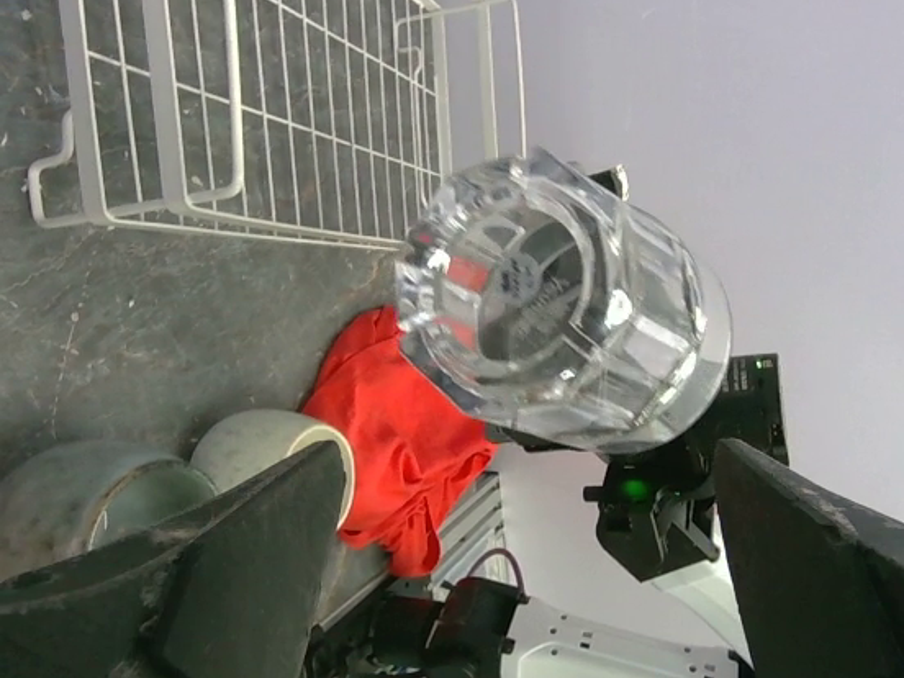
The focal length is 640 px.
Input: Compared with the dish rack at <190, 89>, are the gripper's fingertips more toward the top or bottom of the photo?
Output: bottom
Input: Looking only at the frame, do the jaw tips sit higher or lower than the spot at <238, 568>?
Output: higher
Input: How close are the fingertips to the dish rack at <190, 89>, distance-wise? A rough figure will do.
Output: roughly 41 centimeters
